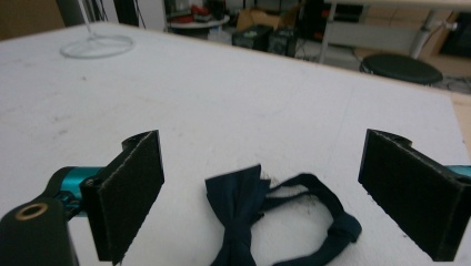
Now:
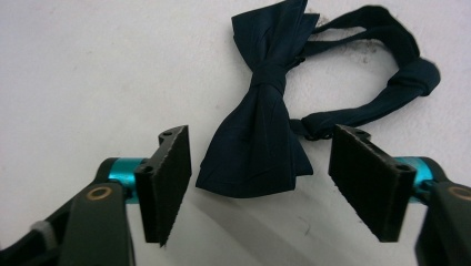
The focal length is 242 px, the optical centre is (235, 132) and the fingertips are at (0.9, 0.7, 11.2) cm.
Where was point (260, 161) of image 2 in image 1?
out of view
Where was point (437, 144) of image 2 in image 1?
out of view
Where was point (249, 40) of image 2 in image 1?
[220, 200]
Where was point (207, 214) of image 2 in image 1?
out of view
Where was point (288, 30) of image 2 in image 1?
[250, 193]
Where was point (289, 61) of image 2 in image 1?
[252, 218]
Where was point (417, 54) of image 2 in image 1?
[342, 209]
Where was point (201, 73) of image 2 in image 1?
[179, 228]
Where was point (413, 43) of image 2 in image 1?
[338, 201]
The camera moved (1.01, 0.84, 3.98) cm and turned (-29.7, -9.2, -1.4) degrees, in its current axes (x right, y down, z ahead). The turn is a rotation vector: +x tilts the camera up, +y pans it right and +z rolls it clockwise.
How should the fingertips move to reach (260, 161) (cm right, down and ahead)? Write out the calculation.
In image 1: out of view, so can't triangulate
Depth by eye ~ 10.4 cm
Right of the camera = (x - centre x) * depth / focal length = (260 - 235) * 10.4 / 242 = 1.1 cm
Down from the camera = (y - centre y) * depth / focal length = (161 - 132) * 10.4 / 242 = 1.2 cm
From the fingertips = (right, down, depth) - fingertips = (1.1, 1.2, 10.4) - (0.9, 0.7, 11.2) = (0.2, 0.5, -0.8) cm
Between the fingers? yes
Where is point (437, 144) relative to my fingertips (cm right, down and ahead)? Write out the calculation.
In image 1: out of view, so can't triangulate
Depth by eye ~ 11.8 cm
Right of the camera = (x - centre x) * depth / focal length = (437 - 235) * 11.8 / 242 = 9.8 cm
Down from the camera = (y - centre y) * depth / focal length = (144 - 132) * 11.8 / 242 = 0.6 cm
From the fingertips = (right, down, depth) - fingertips = (9.8, 0.6, 11.8) - (0.9, 0.7, 11.2) = (8.9, -0.1, 0.6) cm
Between the fingers? no
